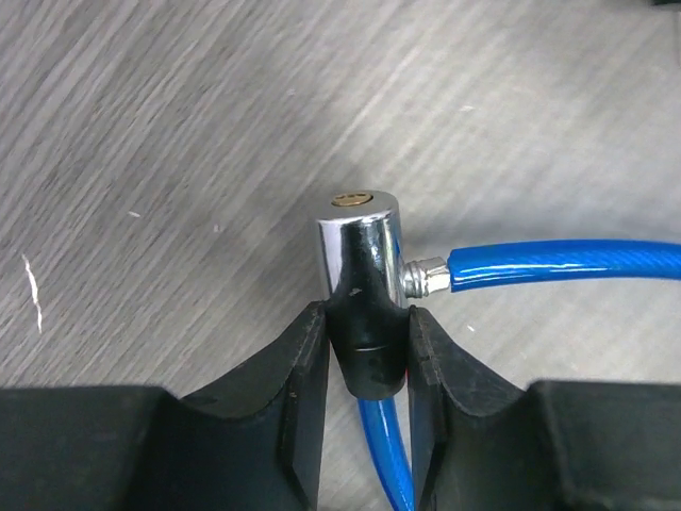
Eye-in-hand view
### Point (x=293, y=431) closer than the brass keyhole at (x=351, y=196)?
Yep

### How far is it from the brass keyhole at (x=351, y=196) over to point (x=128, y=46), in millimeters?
75 millimeters

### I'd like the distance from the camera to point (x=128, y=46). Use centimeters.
13.1 centimeters

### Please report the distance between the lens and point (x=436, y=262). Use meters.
0.131 meters

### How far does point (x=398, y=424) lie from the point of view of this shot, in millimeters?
171 millimeters

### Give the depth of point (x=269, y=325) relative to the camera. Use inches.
6.3 inches

